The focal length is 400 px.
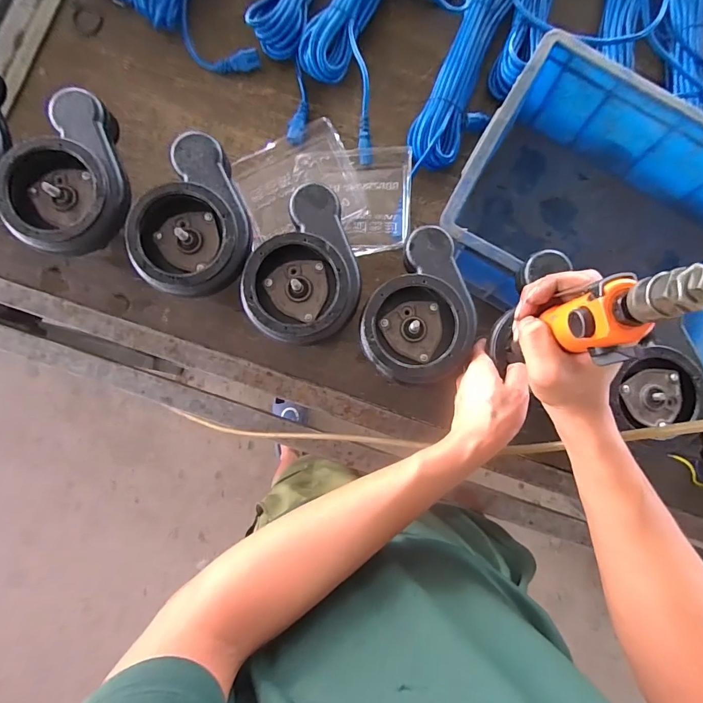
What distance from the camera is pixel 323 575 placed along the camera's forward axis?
28.3 centimetres

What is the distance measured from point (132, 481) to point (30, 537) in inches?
15.29

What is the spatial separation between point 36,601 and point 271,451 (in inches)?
35.53

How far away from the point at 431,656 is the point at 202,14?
2.922 feet

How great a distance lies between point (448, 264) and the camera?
1.412 feet

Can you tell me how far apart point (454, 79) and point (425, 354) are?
0.459m

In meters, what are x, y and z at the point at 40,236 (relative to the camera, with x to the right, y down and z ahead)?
(-0.315, -0.115, 0.448)

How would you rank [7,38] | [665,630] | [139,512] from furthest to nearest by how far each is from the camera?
[139,512], [7,38], [665,630]

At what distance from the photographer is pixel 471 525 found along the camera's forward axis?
457mm

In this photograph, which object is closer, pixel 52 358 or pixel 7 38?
pixel 52 358

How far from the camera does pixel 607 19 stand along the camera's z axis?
2.099ft

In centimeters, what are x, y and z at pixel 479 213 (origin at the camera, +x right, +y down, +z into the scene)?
(20.7, -21.8, 63.7)

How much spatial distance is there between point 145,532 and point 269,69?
1.398 meters

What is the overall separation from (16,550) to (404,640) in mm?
1640

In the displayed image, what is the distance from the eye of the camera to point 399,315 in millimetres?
443

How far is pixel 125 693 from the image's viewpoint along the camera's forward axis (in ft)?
0.685

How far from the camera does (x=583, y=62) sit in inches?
19.80

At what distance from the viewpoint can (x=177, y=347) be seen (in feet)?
2.020

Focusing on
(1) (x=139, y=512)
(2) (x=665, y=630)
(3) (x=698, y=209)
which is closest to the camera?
(2) (x=665, y=630)

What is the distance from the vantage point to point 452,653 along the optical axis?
0.250m

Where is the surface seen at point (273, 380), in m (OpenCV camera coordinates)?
(-0.112, 0.046, 0.602)

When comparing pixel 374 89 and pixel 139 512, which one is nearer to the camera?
pixel 374 89

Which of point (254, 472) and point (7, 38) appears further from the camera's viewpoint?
point (254, 472)
